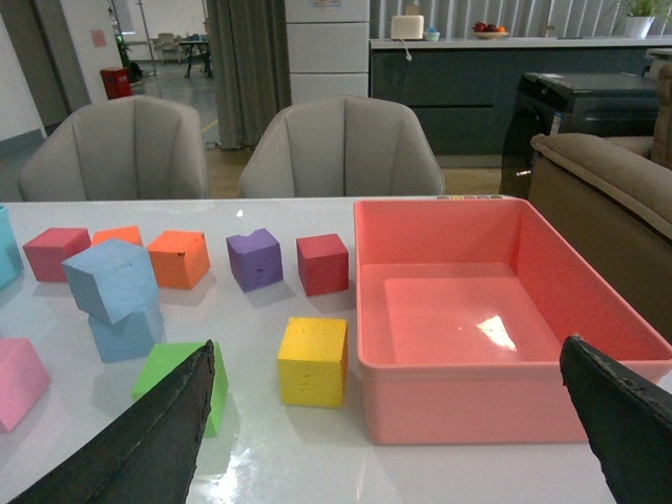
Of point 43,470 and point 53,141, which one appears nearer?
point 43,470

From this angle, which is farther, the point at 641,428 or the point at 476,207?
the point at 476,207

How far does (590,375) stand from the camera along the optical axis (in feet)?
0.287

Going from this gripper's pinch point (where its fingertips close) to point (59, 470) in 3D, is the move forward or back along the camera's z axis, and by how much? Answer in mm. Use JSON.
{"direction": "back", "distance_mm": 36}

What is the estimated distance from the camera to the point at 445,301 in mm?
550

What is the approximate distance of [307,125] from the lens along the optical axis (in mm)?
1055

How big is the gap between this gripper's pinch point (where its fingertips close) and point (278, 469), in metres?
0.305

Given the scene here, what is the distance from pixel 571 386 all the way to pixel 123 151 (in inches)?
47.88

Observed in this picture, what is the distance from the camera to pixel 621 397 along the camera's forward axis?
7.9 cm

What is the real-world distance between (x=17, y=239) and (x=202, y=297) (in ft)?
1.419

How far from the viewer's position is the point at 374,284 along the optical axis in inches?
23.27

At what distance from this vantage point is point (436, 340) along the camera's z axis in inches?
19.17

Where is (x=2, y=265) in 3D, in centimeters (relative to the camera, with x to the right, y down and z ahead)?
(-48.5, 1.2, 60.0)

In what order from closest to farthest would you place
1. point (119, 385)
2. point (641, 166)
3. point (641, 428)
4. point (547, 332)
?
point (641, 428)
point (119, 385)
point (547, 332)
point (641, 166)

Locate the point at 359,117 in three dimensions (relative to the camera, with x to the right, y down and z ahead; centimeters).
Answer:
(5.7, -35.6, 106.2)

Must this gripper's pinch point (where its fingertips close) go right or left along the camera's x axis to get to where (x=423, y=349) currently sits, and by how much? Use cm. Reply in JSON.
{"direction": "right", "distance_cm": 9.0}

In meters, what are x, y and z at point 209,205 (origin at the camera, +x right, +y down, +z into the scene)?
(-0.263, -0.106, 0.859)

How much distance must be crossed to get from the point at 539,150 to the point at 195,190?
1315 millimetres

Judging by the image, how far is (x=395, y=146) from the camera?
1.049 metres

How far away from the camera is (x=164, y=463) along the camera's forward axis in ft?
0.251

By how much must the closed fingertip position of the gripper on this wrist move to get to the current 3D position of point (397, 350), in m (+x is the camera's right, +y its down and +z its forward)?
(0.061, 0.084, 0.376)

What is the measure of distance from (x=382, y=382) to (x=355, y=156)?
2.753 ft

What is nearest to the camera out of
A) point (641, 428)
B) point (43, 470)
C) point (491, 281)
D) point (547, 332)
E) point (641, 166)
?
point (641, 428)

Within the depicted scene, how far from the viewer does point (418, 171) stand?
1005 mm

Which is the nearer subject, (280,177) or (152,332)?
(152,332)

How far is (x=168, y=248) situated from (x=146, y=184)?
0.629 meters

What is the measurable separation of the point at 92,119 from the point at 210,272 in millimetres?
718
